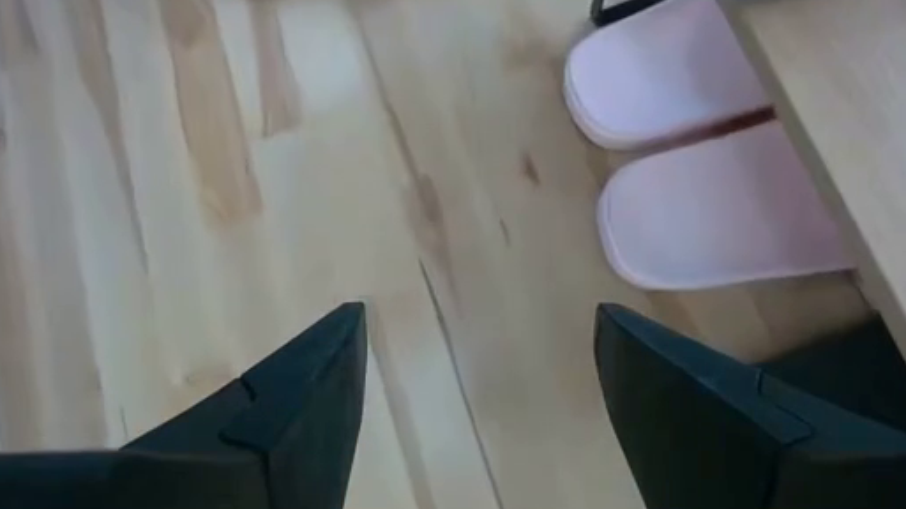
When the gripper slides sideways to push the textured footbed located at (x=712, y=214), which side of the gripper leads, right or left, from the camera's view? Right.
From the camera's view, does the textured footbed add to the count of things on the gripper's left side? No.
